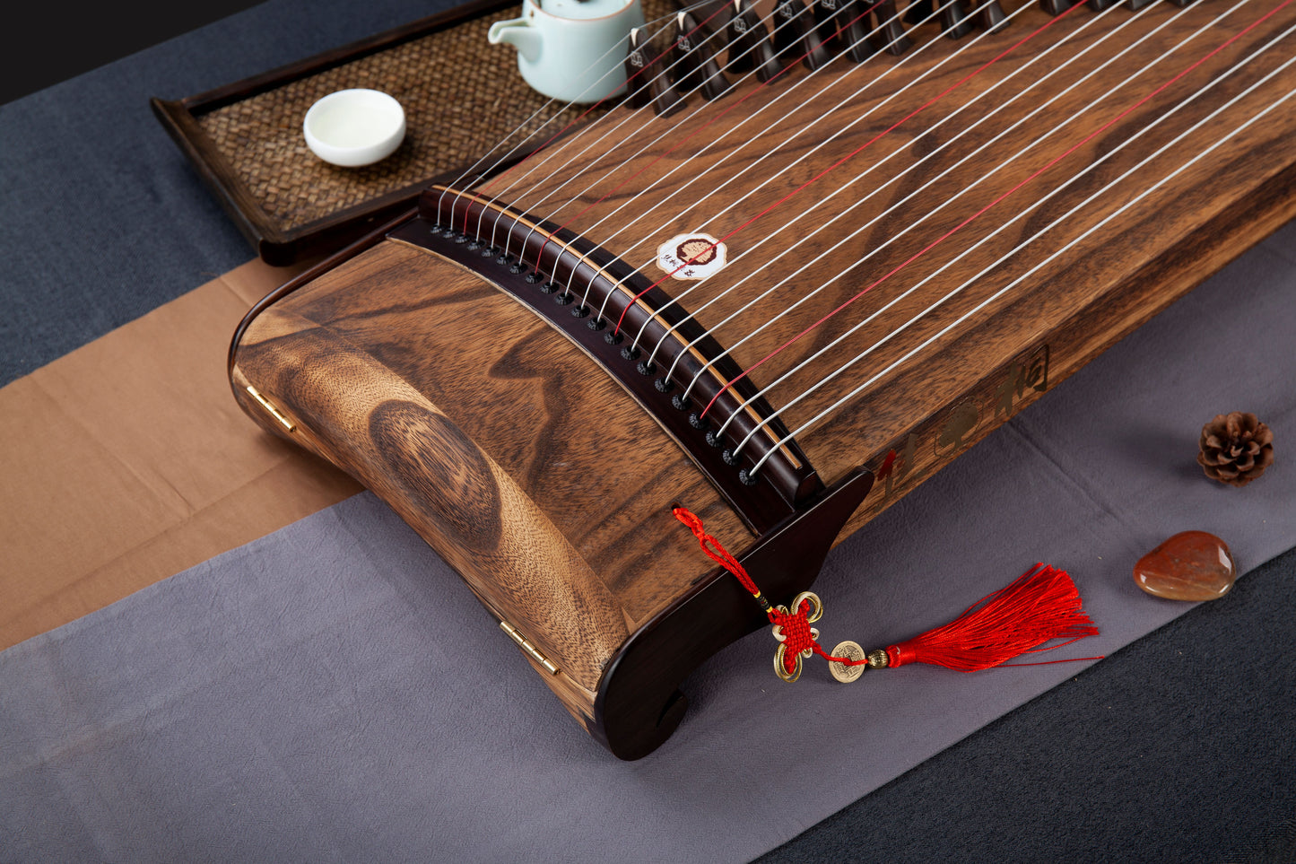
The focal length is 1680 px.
will need to grip the white ceramic dish, how wide is it
Use centimeters.
Answer: 6.7 cm
Is it the polished stone at (x=1187, y=569) or the white ceramic dish that's closer to the camera?
Answer: the polished stone
What gripper opening do I need for the red tassel? Use centimeters.
Answer: 4.1 cm
